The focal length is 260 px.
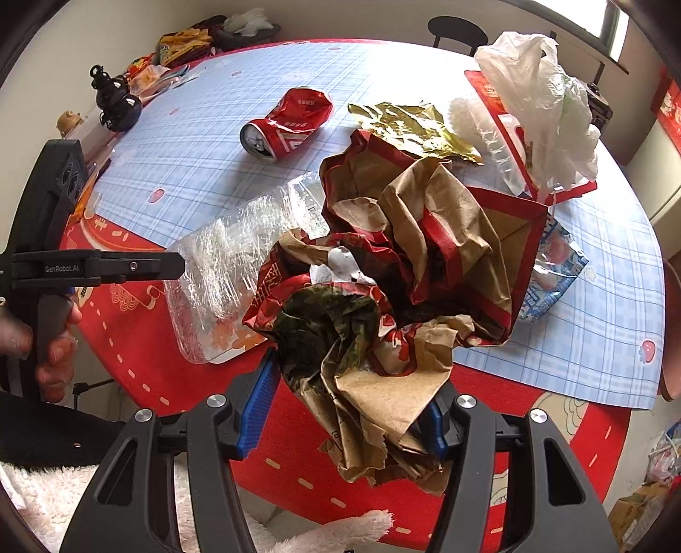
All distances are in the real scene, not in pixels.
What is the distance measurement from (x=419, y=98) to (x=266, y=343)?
36.3cm

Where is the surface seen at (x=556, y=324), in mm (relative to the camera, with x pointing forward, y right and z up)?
(164, 185, -35)

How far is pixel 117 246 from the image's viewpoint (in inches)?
9.98

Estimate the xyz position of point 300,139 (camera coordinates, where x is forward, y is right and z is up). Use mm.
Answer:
(224, -37, 138)

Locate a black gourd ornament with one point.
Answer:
(114, 101)

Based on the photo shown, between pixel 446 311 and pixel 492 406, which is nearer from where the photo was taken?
pixel 446 311

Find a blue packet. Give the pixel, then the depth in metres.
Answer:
(553, 272), 0.156 metres

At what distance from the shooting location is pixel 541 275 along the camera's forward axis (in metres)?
0.160

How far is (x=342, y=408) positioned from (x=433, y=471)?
0.134ft

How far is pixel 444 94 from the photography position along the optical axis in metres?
0.293

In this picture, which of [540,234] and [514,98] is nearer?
[540,234]

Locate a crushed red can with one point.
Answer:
(289, 123)

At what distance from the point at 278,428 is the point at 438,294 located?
5.70 inches

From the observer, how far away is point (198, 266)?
173mm

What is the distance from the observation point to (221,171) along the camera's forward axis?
269 mm

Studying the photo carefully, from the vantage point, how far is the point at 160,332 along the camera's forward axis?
0.202 m

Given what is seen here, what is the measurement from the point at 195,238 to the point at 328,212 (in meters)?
0.130

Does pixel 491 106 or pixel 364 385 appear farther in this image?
pixel 491 106

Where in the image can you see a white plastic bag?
[544,101]

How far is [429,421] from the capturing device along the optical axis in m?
0.072

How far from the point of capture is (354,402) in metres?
0.080
